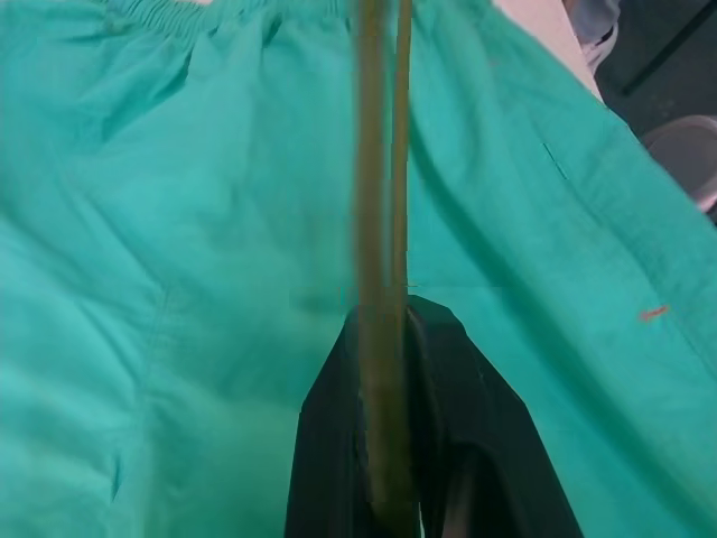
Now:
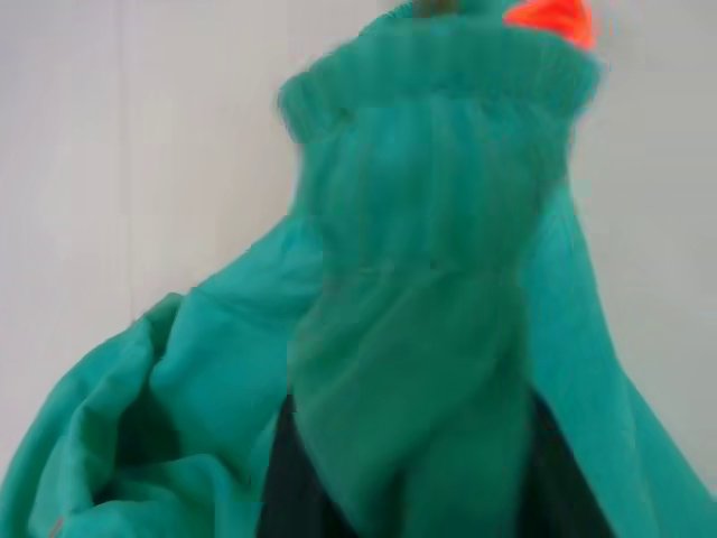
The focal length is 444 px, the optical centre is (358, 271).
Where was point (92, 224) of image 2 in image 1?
out of view
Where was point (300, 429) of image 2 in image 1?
moved
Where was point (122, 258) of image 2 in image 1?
out of view
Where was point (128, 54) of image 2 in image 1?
out of view
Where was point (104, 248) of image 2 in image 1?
out of view
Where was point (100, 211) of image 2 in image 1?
out of view
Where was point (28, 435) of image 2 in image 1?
out of view
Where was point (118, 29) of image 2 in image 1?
out of view
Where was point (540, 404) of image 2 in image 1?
on the gripper
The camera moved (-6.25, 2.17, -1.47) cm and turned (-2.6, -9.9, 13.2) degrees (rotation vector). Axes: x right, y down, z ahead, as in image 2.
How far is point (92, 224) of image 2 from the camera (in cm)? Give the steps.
Same point in image 1: out of view, so can't triangulate
Depth ≈ 28.7 cm
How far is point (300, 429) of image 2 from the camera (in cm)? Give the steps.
Same point in image 1: it moved, so can't triangulate
Depth ≈ 6.4 cm
